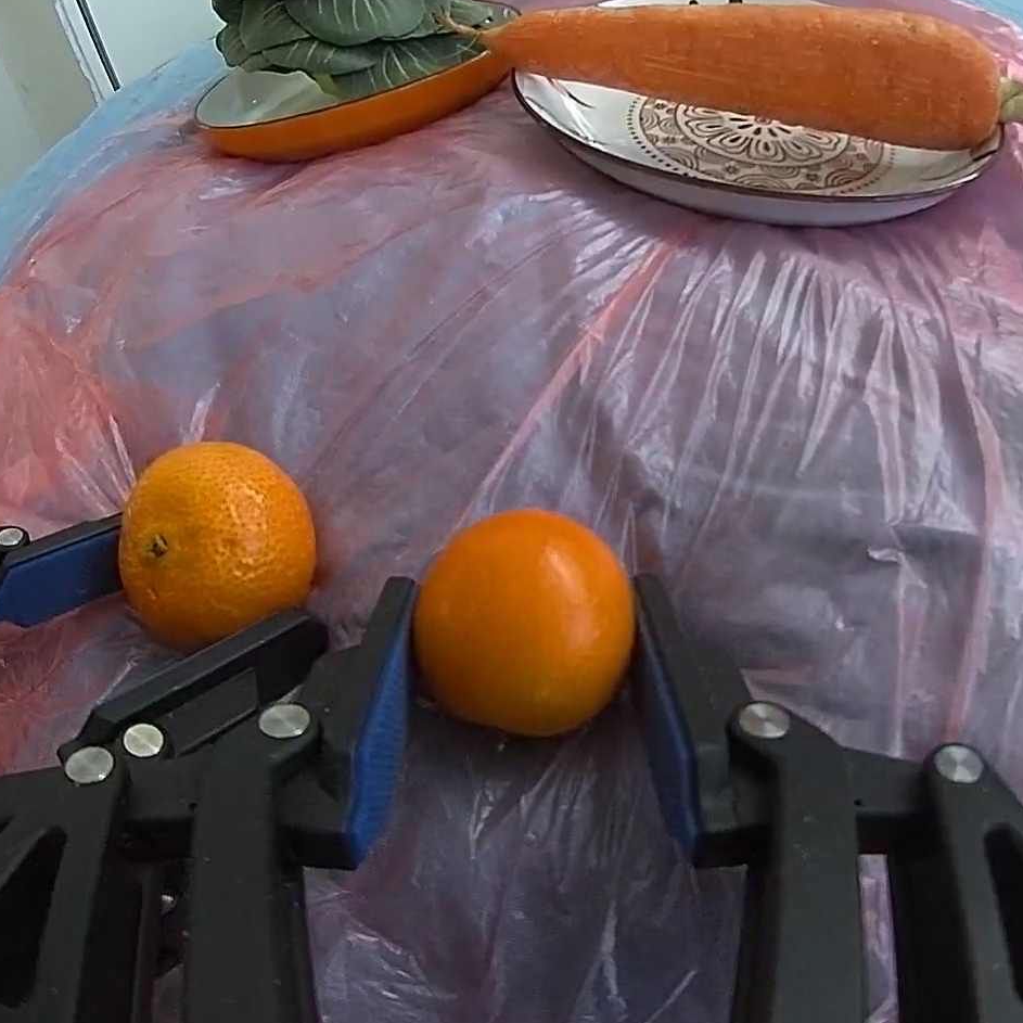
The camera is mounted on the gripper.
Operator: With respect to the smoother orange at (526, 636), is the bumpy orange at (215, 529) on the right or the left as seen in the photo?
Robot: left
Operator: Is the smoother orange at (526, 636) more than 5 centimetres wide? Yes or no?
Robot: No.
